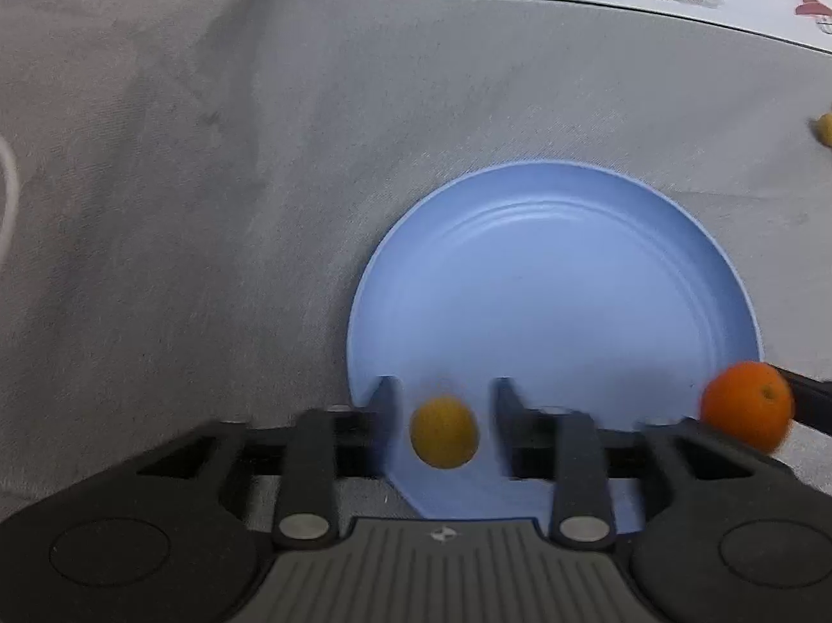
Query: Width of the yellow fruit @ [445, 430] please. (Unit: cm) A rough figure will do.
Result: 2 cm
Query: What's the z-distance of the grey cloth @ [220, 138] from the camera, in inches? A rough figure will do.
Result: 9 in
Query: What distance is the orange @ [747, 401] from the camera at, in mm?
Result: 132 mm
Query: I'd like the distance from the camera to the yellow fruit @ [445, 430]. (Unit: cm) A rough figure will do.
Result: 13 cm
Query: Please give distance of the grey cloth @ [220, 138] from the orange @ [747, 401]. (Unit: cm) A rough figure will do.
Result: 26 cm
